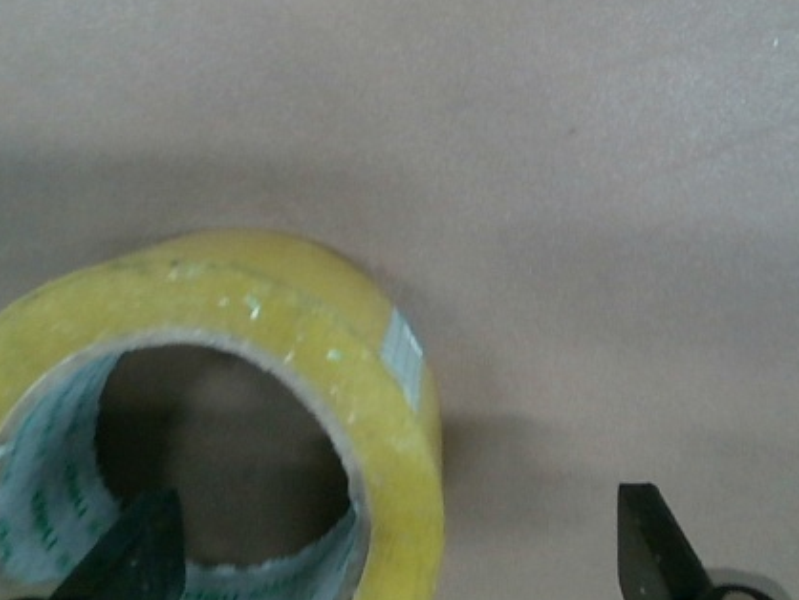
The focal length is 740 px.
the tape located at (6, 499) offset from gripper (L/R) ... left: 0.078 meters
